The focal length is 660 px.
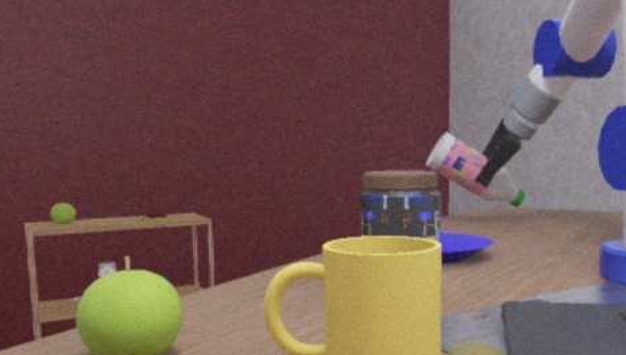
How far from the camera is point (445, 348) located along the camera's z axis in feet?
1.495

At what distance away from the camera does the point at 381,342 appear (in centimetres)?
35.8

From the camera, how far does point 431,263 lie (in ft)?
1.201

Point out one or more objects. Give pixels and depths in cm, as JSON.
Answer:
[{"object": "mug", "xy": [371, 319], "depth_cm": 35.8}, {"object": "bottle", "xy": [468, 169], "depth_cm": 111.2}]

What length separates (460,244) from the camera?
2.830 ft

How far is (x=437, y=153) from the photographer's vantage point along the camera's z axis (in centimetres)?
111.4

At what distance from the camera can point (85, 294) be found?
444 mm

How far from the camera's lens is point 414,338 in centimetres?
36.1

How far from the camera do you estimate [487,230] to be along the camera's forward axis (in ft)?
3.519
